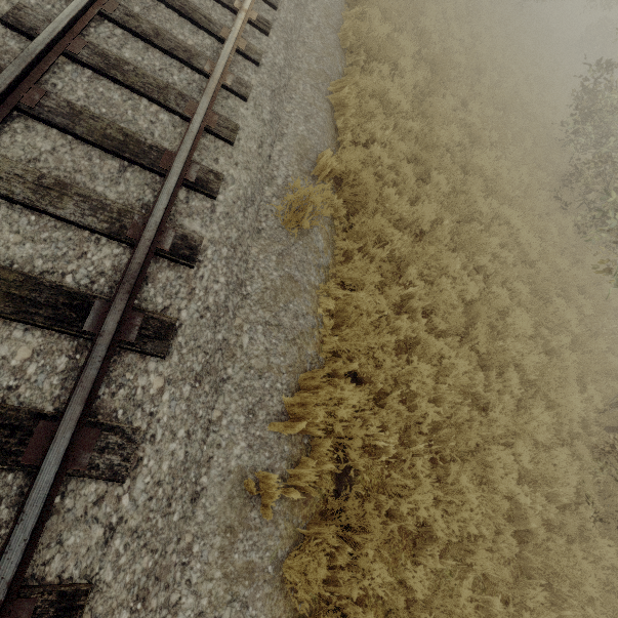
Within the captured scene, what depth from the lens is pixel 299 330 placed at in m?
3.99

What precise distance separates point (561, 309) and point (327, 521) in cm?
797

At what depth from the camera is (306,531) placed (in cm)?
322

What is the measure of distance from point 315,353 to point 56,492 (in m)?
2.76

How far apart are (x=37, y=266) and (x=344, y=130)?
577 cm

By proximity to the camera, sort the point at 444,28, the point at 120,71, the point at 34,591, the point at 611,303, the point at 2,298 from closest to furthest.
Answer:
the point at 34,591, the point at 2,298, the point at 120,71, the point at 611,303, the point at 444,28

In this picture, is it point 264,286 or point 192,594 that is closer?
point 192,594

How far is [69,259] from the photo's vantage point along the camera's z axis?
284 cm

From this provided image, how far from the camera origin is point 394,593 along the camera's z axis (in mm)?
3534

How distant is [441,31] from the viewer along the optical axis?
40.7ft

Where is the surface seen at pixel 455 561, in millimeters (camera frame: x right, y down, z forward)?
(1992, 3441, 4437)

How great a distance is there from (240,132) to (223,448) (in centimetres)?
400

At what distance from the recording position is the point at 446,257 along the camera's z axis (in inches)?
265

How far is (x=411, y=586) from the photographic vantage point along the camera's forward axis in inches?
154

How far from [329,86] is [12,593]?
7931 millimetres

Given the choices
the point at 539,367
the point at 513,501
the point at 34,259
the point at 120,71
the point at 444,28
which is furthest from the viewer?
the point at 444,28

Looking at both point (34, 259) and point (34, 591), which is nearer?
point (34, 591)

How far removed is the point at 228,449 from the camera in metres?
3.03

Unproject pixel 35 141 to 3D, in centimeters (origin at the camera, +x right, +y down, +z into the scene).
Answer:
(-258, -157, 308)

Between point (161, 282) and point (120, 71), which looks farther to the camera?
point (120, 71)

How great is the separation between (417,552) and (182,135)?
19.6 ft

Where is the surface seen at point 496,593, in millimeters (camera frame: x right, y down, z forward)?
(2616, 3986, 4550)

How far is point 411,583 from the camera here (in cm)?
365
